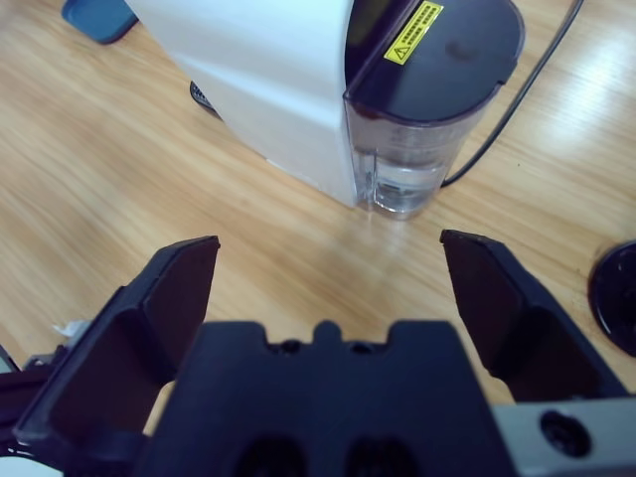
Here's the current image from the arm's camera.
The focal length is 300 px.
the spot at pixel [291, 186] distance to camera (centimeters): 34.8
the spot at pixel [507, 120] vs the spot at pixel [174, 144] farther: spot at pixel [174, 144]
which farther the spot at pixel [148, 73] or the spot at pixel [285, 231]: spot at pixel [148, 73]
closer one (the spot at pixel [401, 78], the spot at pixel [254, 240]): spot at pixel [401, 78]
